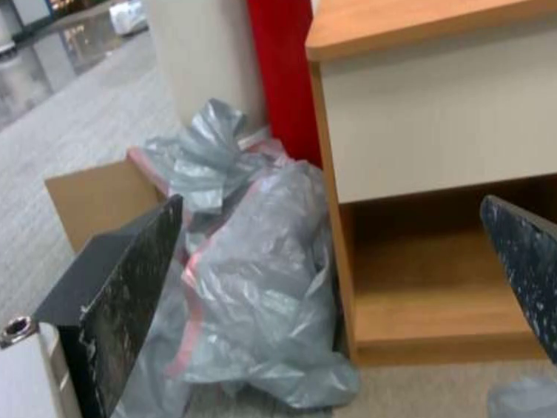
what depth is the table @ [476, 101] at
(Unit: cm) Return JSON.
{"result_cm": 38.9}
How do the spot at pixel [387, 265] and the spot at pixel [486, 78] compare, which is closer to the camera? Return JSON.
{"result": "spot at pixel [486, 78]"}
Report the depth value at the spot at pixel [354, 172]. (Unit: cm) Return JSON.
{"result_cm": 45.5}
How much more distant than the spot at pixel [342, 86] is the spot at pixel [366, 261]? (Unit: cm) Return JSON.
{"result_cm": 29.8}
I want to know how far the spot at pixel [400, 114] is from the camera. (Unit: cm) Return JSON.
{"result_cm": 41.0}
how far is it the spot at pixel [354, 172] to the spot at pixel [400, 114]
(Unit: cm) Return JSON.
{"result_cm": 7.9}
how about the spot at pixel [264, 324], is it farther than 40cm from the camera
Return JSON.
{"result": true}
